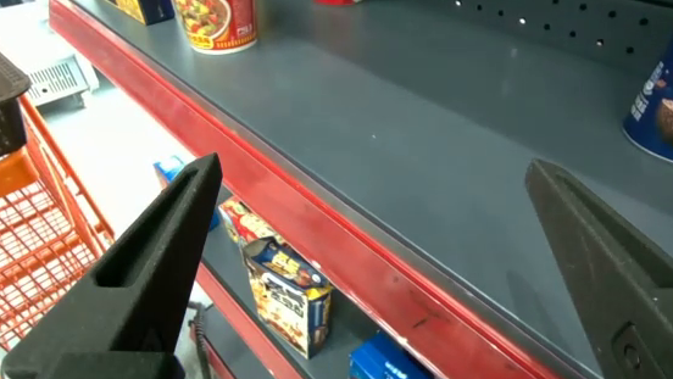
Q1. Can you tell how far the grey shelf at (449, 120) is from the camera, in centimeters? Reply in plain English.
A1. Looks like 30.9 cm.

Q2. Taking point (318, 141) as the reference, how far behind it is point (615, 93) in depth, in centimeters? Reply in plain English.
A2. by 4.5 cm

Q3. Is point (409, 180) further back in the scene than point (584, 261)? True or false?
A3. True.

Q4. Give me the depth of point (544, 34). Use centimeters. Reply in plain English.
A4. Estimated at 39.7 cm.

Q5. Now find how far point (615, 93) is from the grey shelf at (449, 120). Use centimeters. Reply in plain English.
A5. About 16.0 cm, straight-line.

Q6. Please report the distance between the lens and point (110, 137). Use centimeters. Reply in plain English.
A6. About 165.6 cm from the camera.

